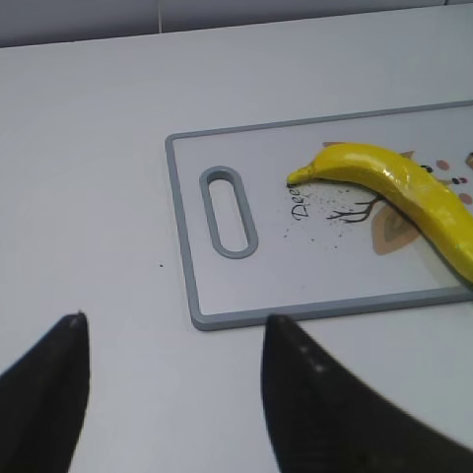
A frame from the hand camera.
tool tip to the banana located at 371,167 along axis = 31.6cm
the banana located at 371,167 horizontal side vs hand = right
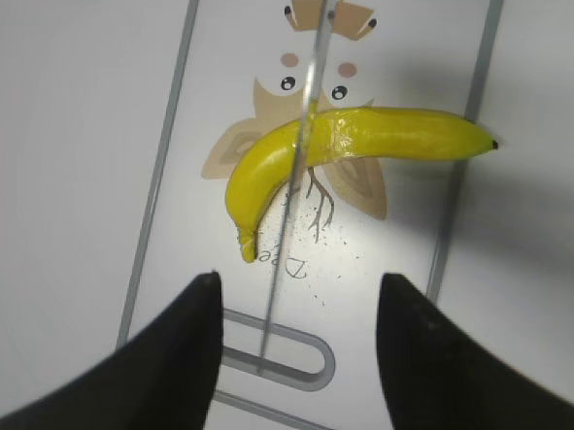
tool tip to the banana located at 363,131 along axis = 19.8cm
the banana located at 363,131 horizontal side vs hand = right
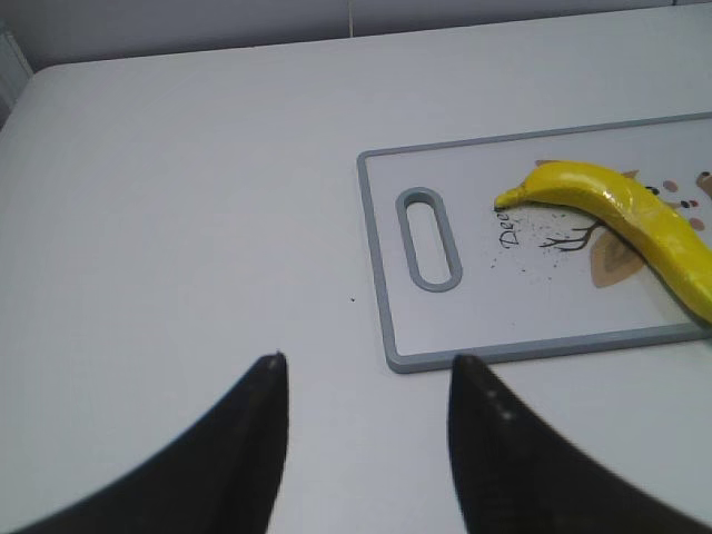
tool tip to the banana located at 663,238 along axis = 27.1cm
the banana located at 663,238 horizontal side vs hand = right
